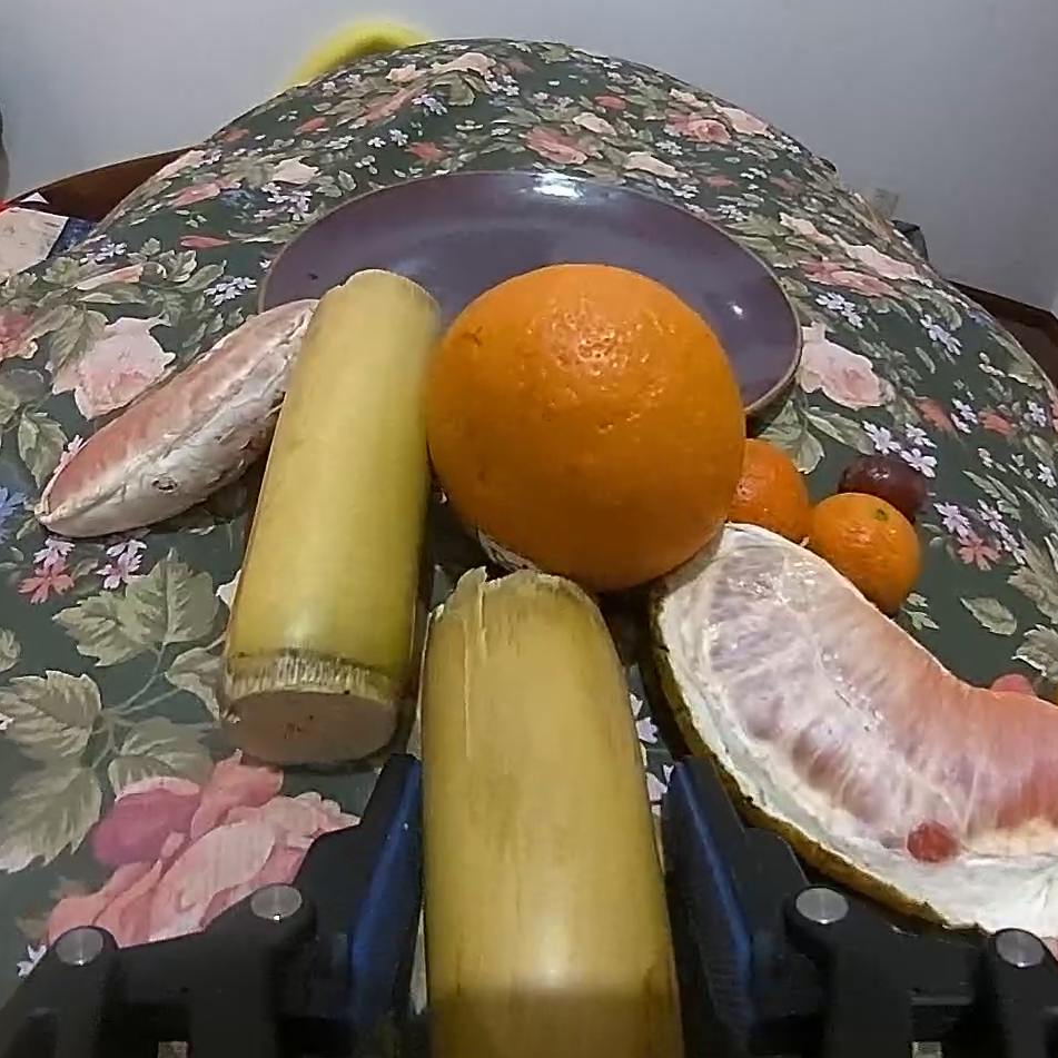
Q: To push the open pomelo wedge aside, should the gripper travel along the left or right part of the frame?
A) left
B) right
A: B
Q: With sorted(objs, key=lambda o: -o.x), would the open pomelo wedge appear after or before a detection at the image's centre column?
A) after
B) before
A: B
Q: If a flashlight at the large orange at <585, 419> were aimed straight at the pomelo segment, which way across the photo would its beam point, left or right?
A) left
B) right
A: A
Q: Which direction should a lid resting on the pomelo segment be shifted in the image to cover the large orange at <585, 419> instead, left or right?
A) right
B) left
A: A
